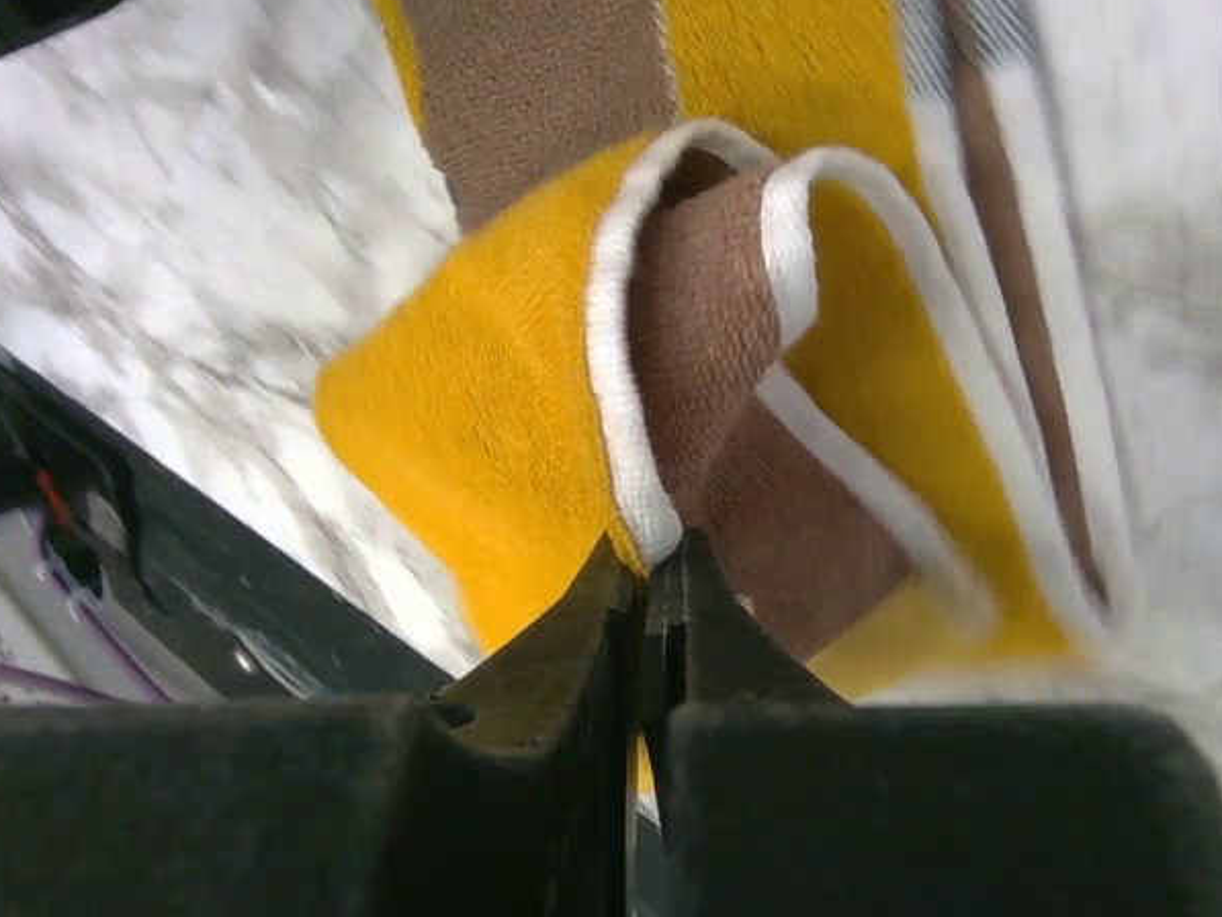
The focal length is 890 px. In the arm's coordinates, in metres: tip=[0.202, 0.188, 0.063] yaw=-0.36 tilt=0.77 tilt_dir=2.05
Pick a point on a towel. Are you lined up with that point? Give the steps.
Towel: at (744, 338)
Going straight down, the gripper lands at: (796, 448)
Gap right in the picture ≈ 0.018 m (as if seen from straight overhead; perspective puts the point's pixel left of the landing spot)
Gap up in the picture ≈ 0.039 m
Picture right, in the arm's axes = (cos(yaw), sin(yaw)) = (cos(-0.36), sin(-0.36)) = (0.936, -0.352)
Picture up, in the arm's axes = (-sin(yaw), cos(yaw)) = (0.352, 0.936)
Move = gap right × picture right + gap up × picture up = 0.018 × (0.936, -0.352) + 0.039 × (0.352, 0.936) = (0.031, 0.030) m
Target = tip + move = (0.202, 0.188) + (0.031, 0.030) = (0.233, 0.218) m
Length of the move = √(0.031² + 0.030²) = 0.043 m
Lined up (within 0.02 m)? 0.043 ≥ 0.02, so no
